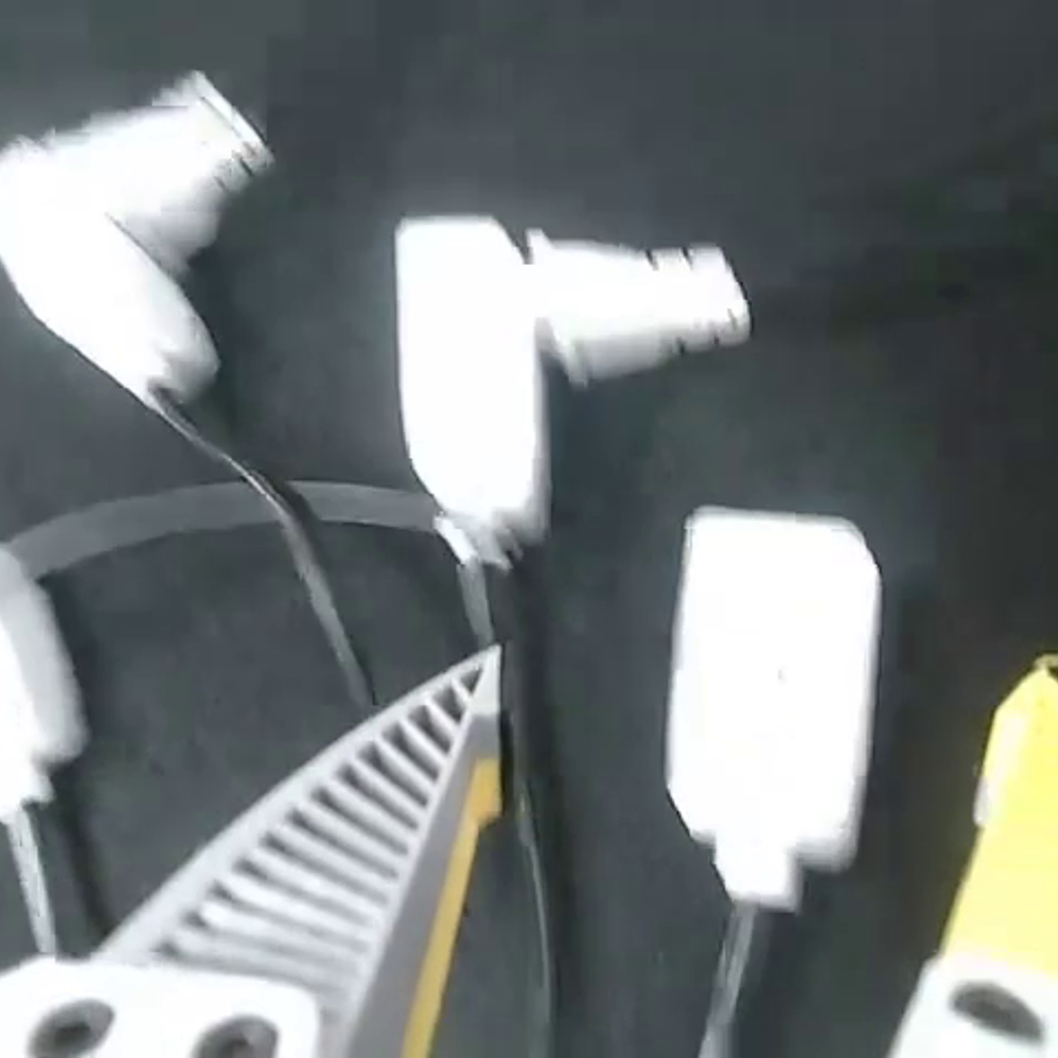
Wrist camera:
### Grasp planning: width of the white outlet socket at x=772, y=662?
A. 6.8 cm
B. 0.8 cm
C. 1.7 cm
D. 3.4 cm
D. 3.4 cm

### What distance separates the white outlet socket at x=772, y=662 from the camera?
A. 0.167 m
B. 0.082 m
A. 0.167 m

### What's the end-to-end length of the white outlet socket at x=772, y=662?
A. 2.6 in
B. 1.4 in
A. 2.6 in

